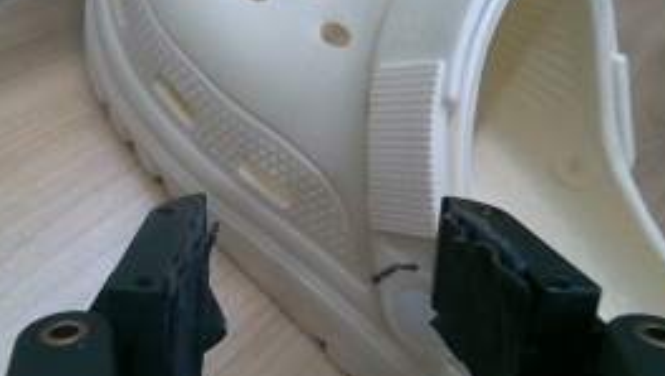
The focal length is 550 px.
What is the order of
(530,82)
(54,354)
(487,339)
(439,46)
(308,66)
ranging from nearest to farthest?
(54,354) → (487,339) → (439,46) → (308,66) → (530,82)

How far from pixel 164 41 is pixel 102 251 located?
0.066 meters

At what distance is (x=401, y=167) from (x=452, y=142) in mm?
12

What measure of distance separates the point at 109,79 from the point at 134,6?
0.028 m

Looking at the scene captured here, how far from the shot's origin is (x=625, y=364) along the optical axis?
0.220ft

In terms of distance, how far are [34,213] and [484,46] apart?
135 mm

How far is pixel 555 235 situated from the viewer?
0.617ft

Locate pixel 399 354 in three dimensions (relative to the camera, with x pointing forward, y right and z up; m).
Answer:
(0.147, 0.018, -0.045)

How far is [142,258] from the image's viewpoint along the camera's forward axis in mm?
79

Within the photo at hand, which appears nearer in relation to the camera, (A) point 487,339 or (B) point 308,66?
(A) point 487,339

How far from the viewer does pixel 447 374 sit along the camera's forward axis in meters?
0.135

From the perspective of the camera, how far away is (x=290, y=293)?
165 millimetres

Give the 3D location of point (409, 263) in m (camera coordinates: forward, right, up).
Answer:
(0.127, 0.017, -0.017)

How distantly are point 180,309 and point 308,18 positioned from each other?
9.1 centimetres

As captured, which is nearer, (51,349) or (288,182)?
(51,349)

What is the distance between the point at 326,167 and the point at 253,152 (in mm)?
22

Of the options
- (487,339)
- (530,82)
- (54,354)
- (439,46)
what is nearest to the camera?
(54,354)

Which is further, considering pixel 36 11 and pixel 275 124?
pixel 36 11

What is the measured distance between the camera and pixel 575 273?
0.079m

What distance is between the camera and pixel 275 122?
0.141 meters

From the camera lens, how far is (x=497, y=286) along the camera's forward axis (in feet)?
0.277

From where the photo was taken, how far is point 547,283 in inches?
3.00

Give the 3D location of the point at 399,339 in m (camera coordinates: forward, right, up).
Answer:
(0.142, 0.017, -0.039)
